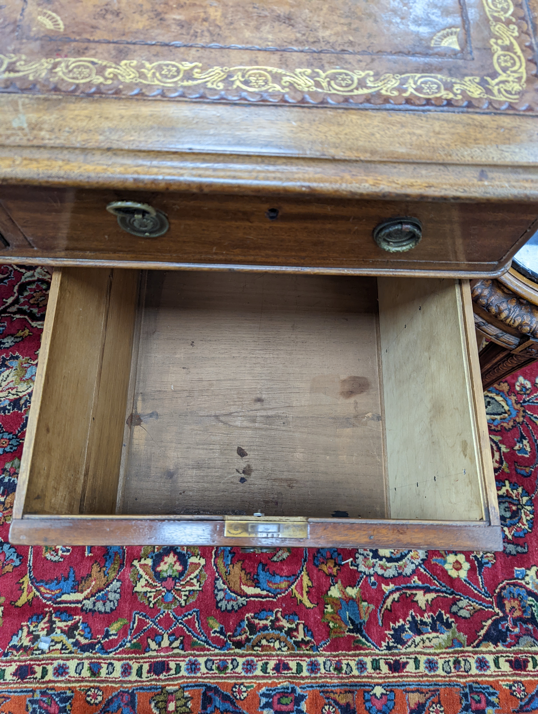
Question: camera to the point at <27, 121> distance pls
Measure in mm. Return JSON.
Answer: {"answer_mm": 341}

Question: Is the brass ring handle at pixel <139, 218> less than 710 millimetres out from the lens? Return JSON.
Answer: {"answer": true}

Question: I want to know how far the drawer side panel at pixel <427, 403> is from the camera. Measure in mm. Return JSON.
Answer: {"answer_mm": 492}

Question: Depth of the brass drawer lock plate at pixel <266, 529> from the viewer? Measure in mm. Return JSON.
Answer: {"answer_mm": 379}

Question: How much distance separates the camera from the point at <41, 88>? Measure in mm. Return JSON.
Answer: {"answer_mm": 350}

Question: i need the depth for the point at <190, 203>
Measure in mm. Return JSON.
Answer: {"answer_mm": 357}

